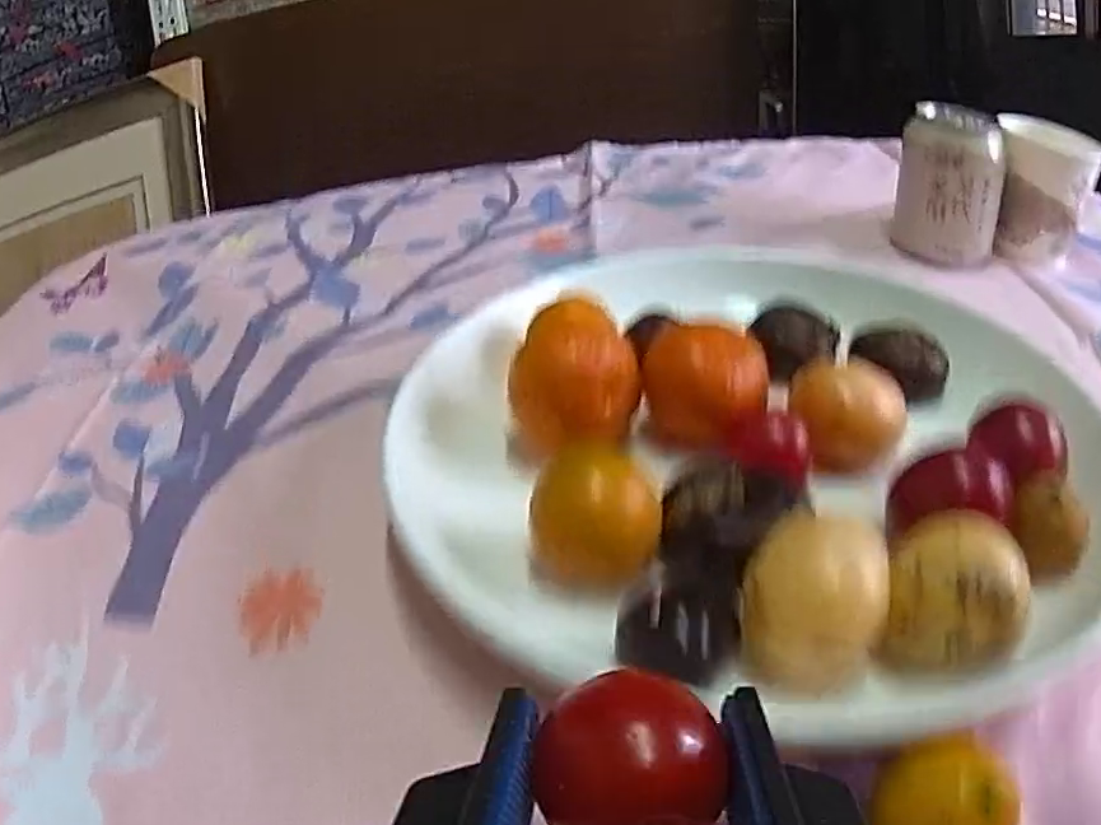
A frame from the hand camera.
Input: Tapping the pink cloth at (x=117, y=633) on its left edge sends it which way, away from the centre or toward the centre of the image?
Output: toward the centre
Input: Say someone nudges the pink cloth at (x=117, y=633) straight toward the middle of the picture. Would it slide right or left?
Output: right
